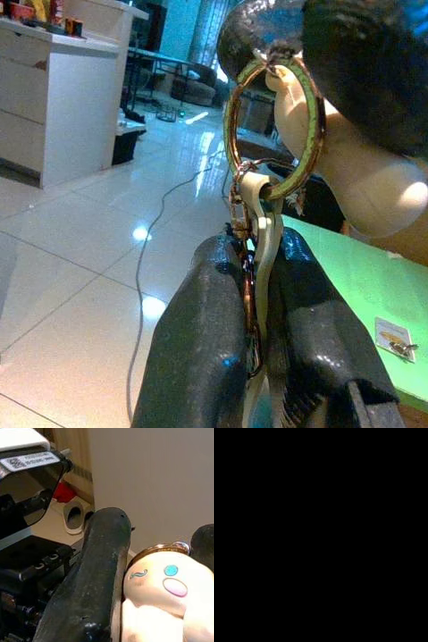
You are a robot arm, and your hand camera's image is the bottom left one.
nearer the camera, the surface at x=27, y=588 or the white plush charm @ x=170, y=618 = white plush charm @ x=170, y=618
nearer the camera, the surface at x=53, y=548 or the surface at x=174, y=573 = surface at x=174, y=573
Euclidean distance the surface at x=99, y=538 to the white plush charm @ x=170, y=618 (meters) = 0.029
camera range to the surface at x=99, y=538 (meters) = 0.082
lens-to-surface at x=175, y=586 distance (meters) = 0.076
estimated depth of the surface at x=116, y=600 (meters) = 0.072
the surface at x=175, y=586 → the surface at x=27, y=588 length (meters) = 0.080
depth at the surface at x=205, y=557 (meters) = 0.087
